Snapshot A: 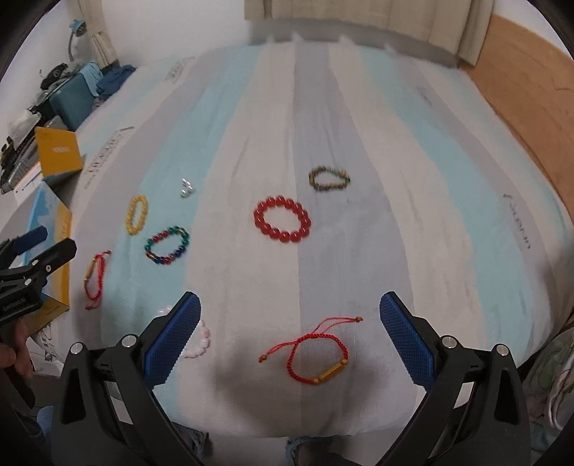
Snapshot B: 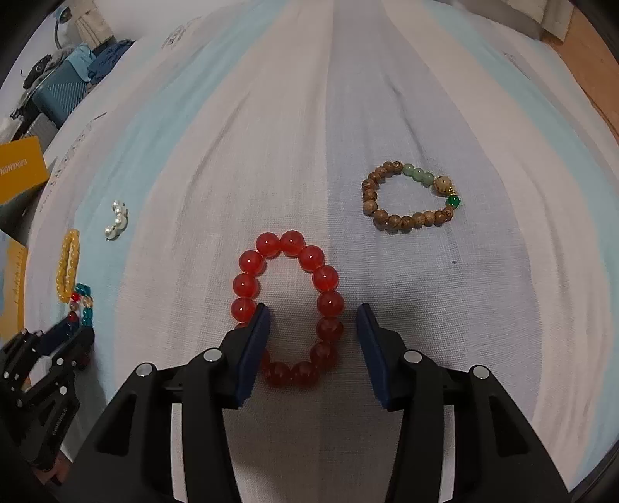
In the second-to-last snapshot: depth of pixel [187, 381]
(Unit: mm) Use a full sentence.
The picture puts pixel [187, 381] at a depth of 189 millimetres.
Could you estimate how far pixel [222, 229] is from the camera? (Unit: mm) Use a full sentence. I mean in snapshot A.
The camera is separated from pixel [222, 229] by 287 millimetres.
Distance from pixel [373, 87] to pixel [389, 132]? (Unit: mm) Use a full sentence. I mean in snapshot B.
Pixel [389, 132] and pixel [373, 87] are 83 millimetres apart.
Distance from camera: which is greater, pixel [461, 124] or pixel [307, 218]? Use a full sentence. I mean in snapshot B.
Of pixel [461, 124] and pixel [307, 218], the more distant from the viewpoint is pixel [461, 124].
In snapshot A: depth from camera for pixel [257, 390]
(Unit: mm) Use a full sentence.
Relative to the camera, pixel [257, 390] sits at a depth of 189 millimetres.
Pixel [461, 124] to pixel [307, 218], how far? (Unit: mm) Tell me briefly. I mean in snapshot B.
Straight-line distance, pixel [461, 124] to pixel [307, 218]: 177 millimetres.
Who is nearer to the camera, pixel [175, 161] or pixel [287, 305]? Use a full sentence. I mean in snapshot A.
When pixel [175, 161] and pixel [287, 305] are compared by distance to the camera, the closer is pixel [287, 305].
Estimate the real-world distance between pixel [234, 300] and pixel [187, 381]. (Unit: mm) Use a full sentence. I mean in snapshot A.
In the real scene, pixel [234, 300] and pixel [187, 381] are separated by 118 millimetres, point to point.
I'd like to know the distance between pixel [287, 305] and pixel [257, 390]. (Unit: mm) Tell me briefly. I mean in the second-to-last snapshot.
Straight-line distance, pixel [287, 305] to pixel [257, 390]: 105 millimetres.
